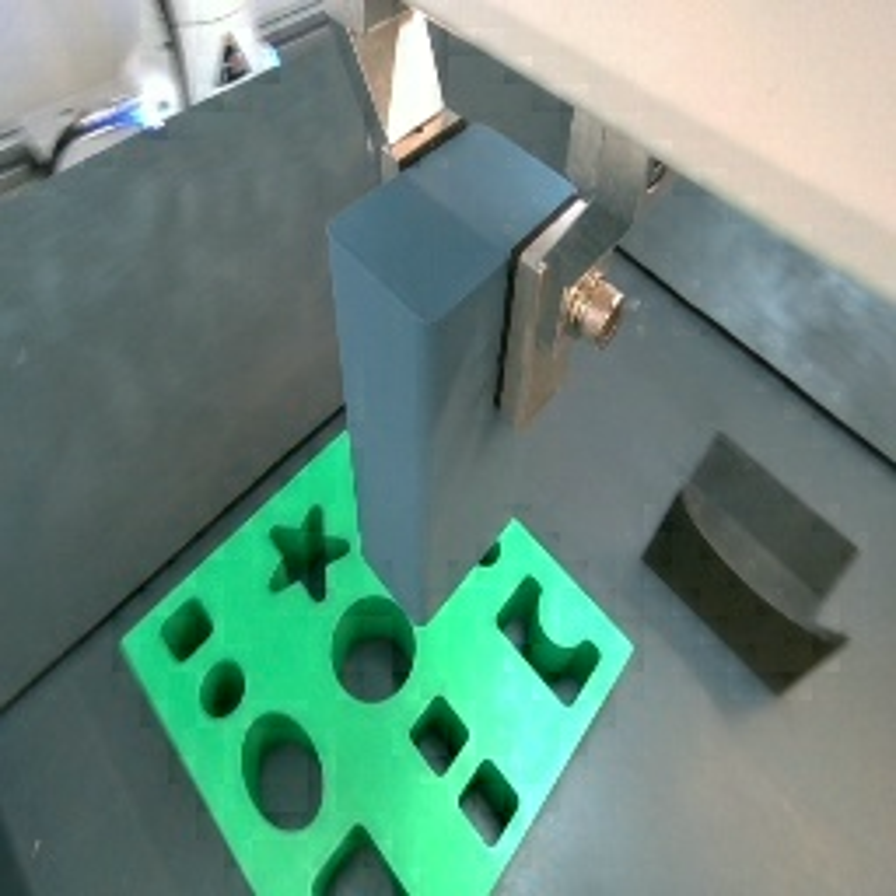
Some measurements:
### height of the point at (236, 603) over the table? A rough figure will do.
49 mm

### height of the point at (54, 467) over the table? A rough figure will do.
66 mm

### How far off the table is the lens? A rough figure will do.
377 mm

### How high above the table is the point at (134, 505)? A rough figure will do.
33 mm

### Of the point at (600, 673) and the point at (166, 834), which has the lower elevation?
the point at (166, 834)

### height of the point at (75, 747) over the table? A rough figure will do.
0 mm

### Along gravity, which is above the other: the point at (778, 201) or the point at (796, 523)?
the point at (778, 201)

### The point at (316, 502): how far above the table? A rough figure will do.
48 mm

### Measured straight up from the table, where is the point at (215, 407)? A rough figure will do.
44 mm

